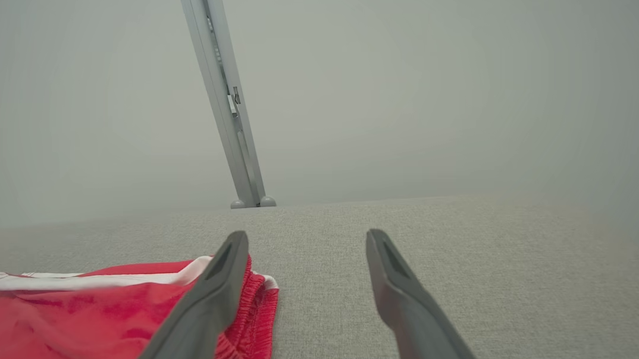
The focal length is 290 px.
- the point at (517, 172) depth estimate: 65.1 centimetres
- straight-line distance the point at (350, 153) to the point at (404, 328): 60.9 centimetres
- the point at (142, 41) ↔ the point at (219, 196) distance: 36.4 centimetres
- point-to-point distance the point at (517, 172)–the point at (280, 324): 64.0 centimetres
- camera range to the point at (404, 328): 6.9 centimetres
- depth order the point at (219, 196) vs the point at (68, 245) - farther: the point at (219, 196)
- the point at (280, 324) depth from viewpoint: 21.5 centimetres
